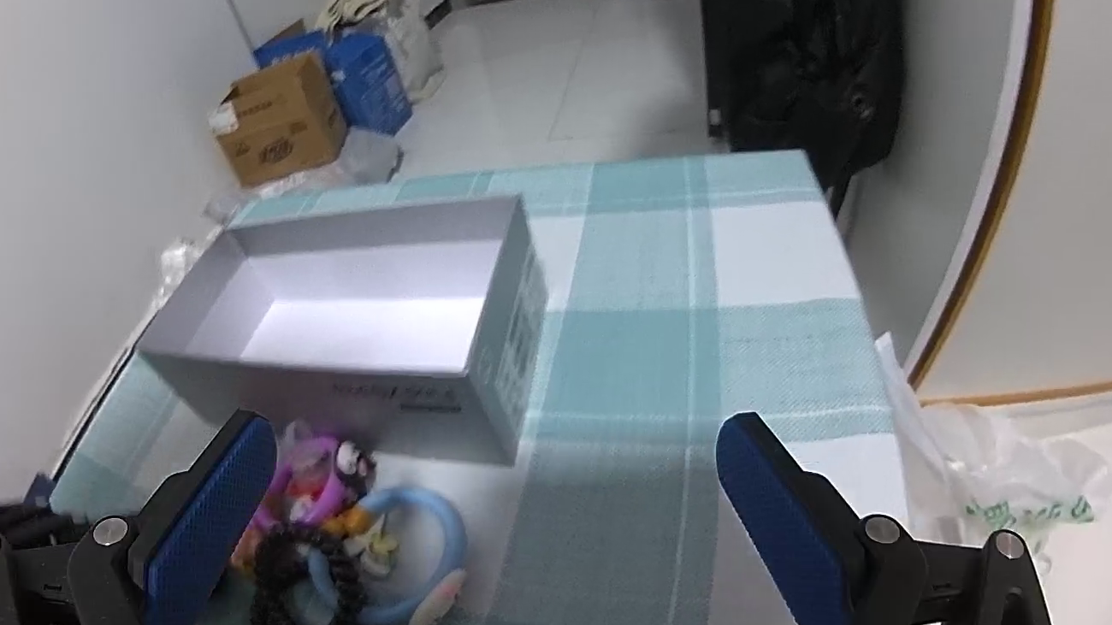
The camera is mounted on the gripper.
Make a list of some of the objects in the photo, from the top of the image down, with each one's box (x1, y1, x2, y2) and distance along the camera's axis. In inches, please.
blue box: [254, 31, 411, 134]; 51.1 in
brown cardboard box: [210, 53, 346, 186]; 41.3 in
white open box: [138, 198, 547, 463]; 10.5 in
white plastic bag: [150, 228, 219, 315]; 38.1 in
purple ring: [248, 436, 347, 533]; 7.0 in

